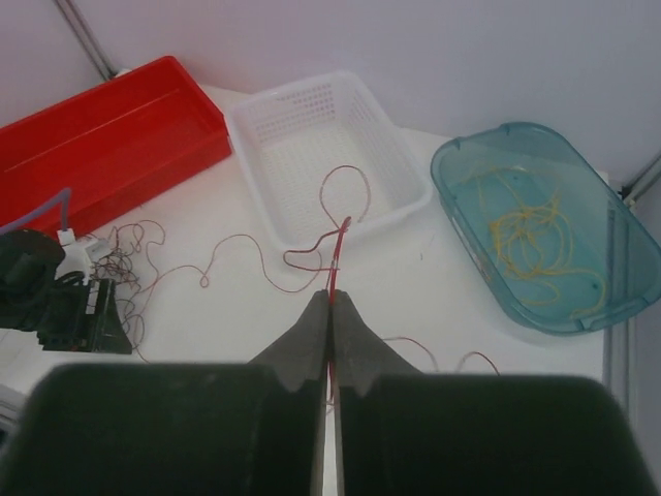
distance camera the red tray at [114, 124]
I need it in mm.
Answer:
roughly 875 mm
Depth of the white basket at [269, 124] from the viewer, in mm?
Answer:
roughly 786 mm
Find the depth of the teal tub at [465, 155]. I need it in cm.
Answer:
roughly 72.1 cm
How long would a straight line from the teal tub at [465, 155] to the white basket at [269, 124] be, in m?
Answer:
roughly 0.376 m
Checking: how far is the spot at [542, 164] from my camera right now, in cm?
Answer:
roughly 73.6 cm
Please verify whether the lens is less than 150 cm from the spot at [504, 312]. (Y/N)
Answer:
Y
